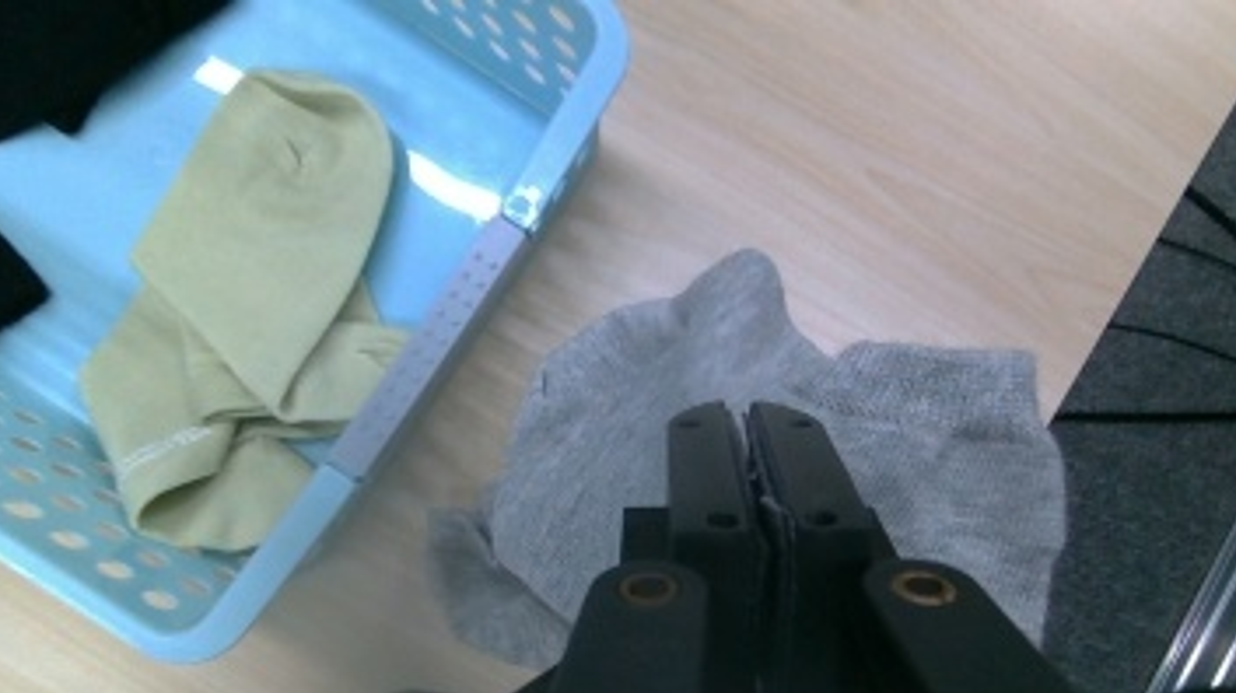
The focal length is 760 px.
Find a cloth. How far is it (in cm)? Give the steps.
Location: (243, 358)
Endpoints: (134, 522), (375, 115)
Apparent size = √((375 − 134)² + (522 − 115)²) = 473 px
Real size ≈ 15.6 cm
Depth = focal length × real size / apparent size = 760 × 15.6 / 473 = 25.1 cm
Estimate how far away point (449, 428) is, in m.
0.283
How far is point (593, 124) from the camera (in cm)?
20.4
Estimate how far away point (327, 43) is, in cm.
28.3
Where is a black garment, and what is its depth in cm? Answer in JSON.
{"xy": [29, 57], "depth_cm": 26.8}
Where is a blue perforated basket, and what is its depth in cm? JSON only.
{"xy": [488, 75], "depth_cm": 28.3}
